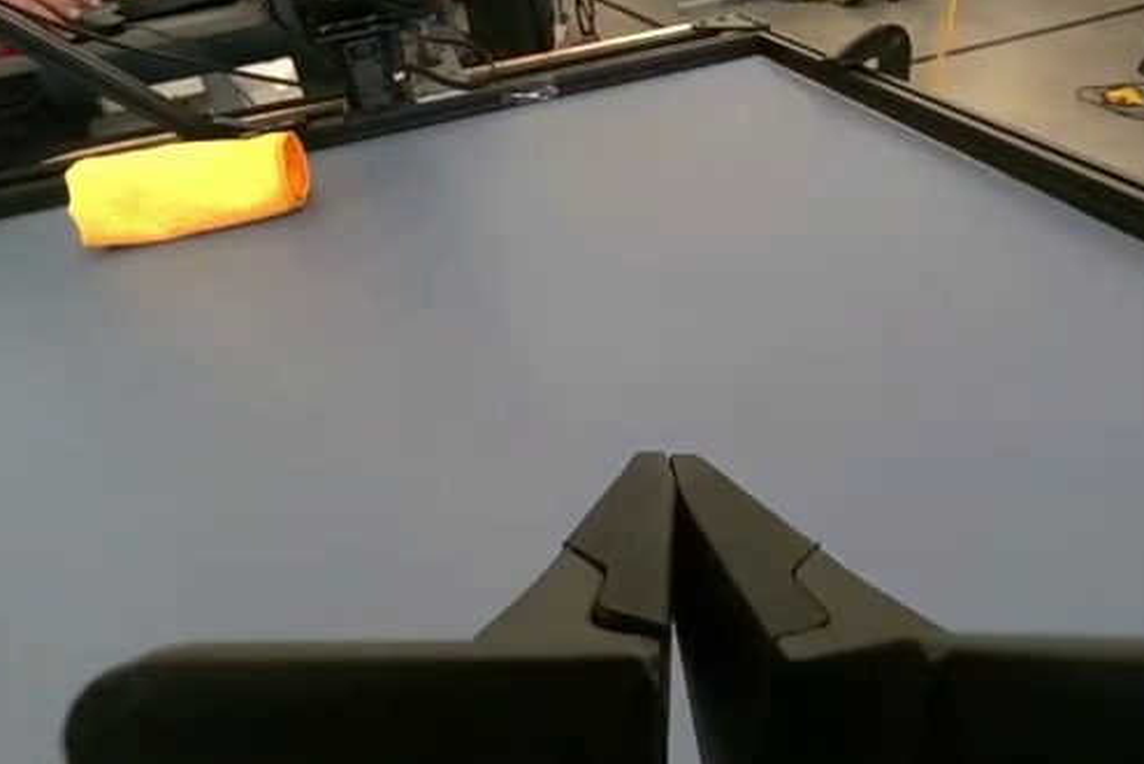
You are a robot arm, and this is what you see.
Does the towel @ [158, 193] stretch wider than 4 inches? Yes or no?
No.
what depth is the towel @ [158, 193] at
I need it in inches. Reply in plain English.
Seen from the camera, the towel @ [158, 193] lies at a depth of 22.2 inches.
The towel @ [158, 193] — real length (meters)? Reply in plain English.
The longest side of the towel @ [158, 193] is approximately 0.173 meters.
